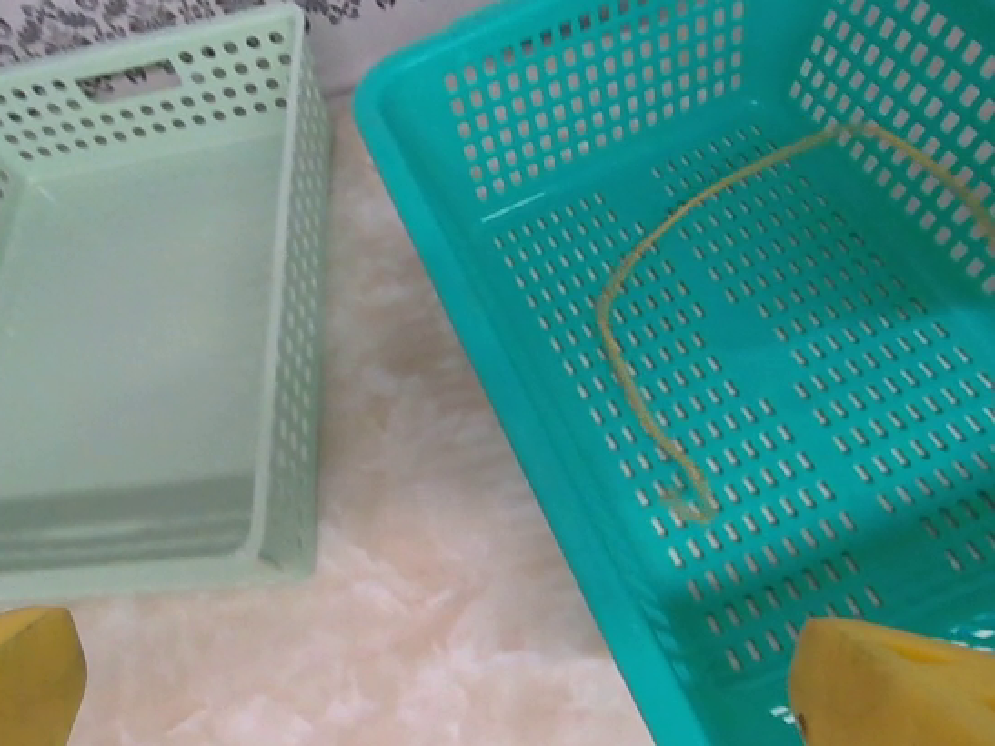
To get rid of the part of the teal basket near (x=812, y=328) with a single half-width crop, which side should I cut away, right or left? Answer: Right.
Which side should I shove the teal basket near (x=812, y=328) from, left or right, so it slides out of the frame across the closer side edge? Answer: Left.
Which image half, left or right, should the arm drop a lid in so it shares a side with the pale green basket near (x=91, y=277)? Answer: Left.
